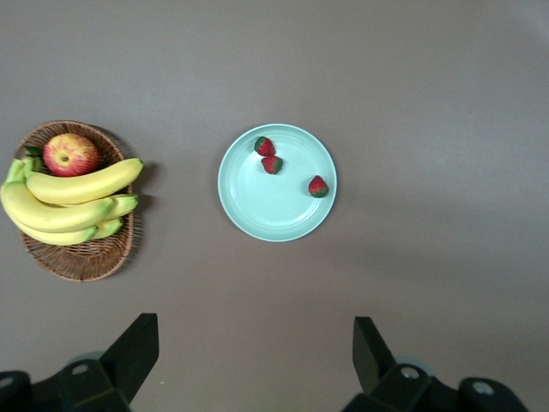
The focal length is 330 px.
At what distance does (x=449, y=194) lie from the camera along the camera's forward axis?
0.577 metres

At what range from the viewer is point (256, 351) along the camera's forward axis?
0.639 metres

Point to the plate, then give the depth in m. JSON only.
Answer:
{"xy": [274, 210], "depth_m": 0.581}

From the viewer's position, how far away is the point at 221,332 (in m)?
0.634

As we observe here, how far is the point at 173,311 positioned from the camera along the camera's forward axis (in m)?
0.629

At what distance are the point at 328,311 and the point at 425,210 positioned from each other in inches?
9.94

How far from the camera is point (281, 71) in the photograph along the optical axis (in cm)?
54.7

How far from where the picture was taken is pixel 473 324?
618 mm

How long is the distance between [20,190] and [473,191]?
739 millimetres

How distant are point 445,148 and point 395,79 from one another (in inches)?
5.75

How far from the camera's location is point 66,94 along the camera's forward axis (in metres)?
0.561

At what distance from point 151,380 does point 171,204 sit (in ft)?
1.187

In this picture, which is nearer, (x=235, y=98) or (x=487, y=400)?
(x=487, y=400)

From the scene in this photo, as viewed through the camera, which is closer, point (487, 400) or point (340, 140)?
point (487, 400)

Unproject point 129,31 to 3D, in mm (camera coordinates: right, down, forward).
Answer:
(-243, -293, 541)

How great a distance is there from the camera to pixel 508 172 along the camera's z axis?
56.7 cm

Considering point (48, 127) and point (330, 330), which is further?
point (330, 330)

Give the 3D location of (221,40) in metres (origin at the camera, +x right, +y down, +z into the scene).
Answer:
(-0.091, -0.276, 0.540)
